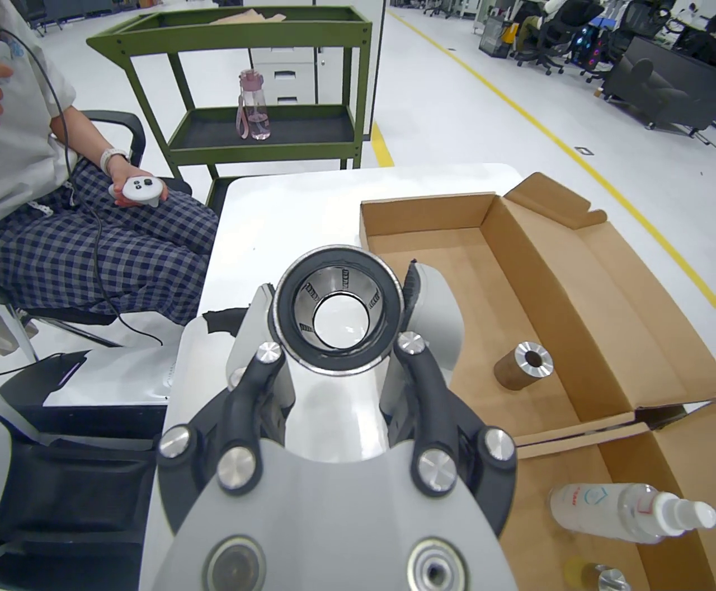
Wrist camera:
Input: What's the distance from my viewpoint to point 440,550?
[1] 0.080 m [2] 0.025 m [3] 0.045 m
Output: 3
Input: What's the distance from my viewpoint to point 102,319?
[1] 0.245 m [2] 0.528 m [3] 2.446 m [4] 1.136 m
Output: 2
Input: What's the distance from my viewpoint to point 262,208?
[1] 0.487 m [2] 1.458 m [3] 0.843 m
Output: 1
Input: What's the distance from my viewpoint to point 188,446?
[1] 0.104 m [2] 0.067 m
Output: 2
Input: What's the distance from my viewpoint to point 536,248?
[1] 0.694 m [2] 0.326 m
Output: 2
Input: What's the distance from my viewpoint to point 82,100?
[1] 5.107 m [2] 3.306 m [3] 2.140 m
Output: 3
